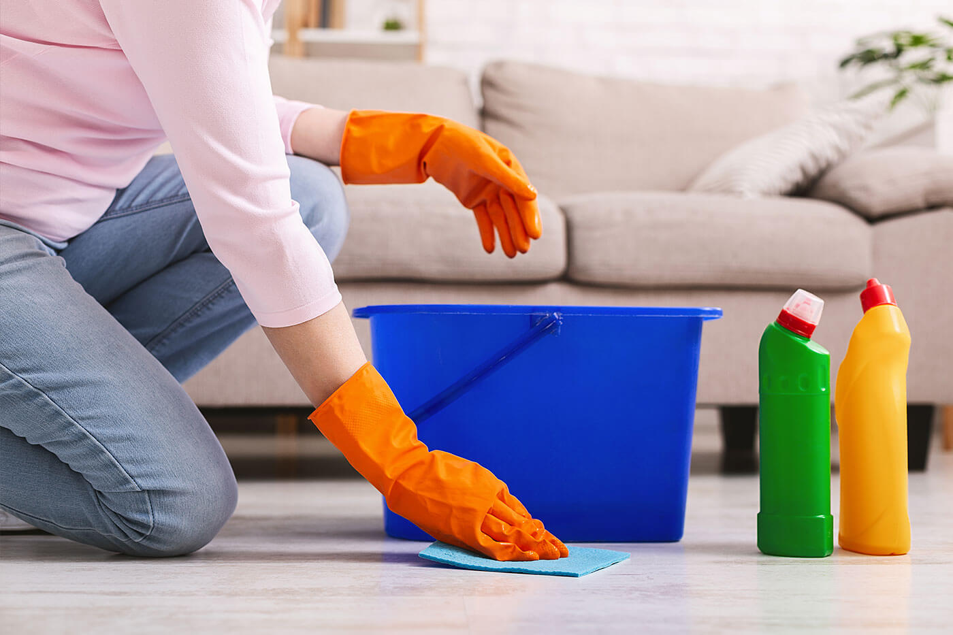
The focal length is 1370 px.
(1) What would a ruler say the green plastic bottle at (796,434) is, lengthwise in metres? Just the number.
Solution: 0.27
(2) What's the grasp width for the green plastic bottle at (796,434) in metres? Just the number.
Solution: 0.07
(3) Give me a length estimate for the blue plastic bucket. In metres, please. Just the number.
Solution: 0.39
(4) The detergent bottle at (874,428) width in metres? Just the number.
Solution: 0.07
